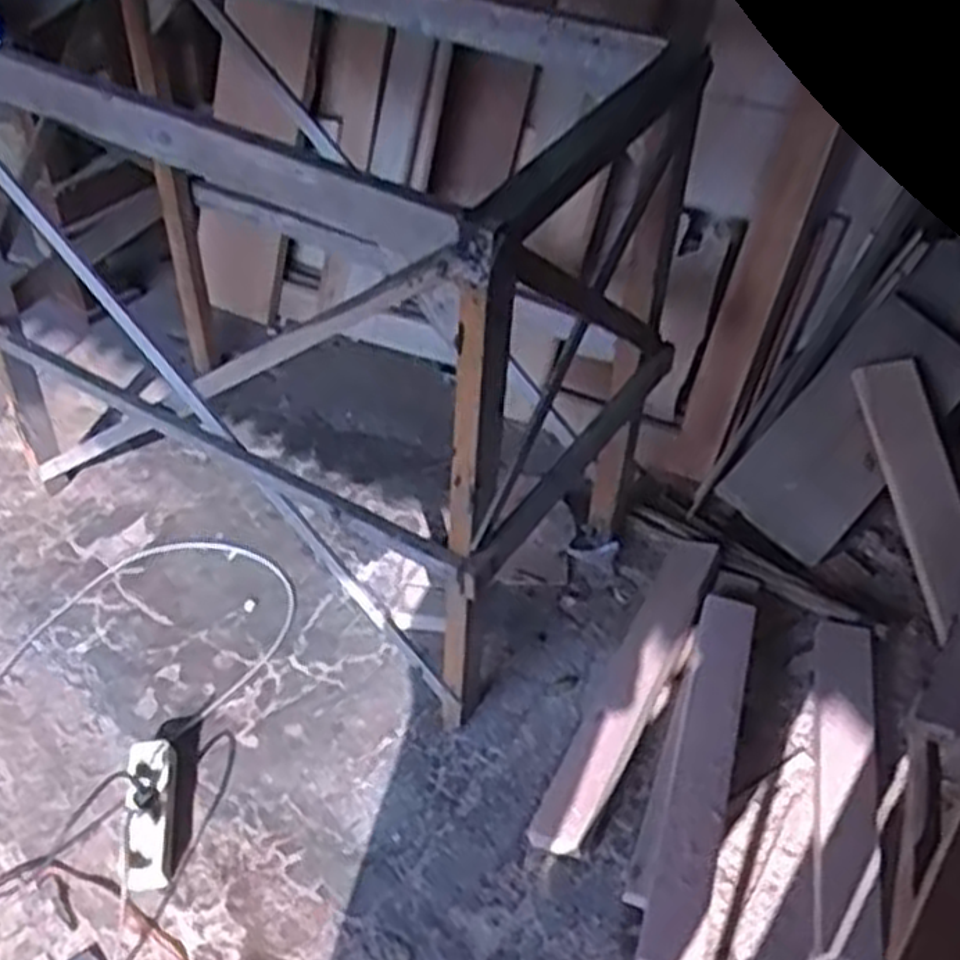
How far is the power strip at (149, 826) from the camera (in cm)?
142.5
